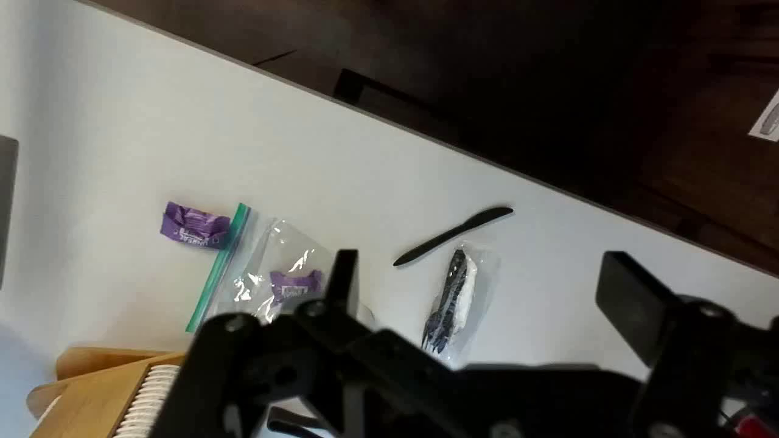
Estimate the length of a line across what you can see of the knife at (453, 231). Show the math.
Physical size ≈ 15.4 cm
Edges: (395, 260), (507, 206)
Size in pixels = √((507 − 395)² + (260 − 206)²) = 124 px
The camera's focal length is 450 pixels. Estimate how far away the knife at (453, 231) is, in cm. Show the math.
Depth = focal length × physical size / size in pixels = 450 × 15.4 / 124 = 55.9 cm
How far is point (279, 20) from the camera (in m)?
1.255
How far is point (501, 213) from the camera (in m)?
0.548
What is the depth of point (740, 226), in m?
0.894
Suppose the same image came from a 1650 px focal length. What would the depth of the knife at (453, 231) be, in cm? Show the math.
Depth = focal length × physical size / size in pixels = 1650 × 15.4 / 124 = 204.9 cm
